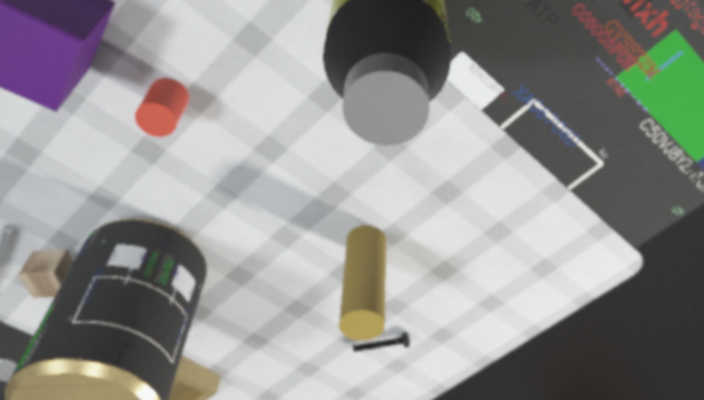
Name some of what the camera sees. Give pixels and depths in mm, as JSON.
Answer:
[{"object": "bottle", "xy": [387, 37], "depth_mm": 232}, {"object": "block", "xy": [32, 32], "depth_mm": 299}, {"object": "cap", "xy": [162, 106], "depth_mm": 338}, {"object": "bolt", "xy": [384, 344], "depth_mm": 477}]

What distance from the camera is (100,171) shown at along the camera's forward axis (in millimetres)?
400

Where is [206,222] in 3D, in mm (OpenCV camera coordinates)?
(-87, 13, 421)

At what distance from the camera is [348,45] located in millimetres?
238

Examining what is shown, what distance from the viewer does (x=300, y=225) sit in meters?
0.42

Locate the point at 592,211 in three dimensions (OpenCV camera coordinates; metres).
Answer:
(0.152, 0.007, 0.401)

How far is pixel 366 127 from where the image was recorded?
9.15 inches

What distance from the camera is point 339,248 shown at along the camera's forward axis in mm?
429

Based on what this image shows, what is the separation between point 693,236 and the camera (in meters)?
1.48

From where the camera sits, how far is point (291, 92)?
358mm

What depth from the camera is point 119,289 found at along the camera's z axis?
1.224ft
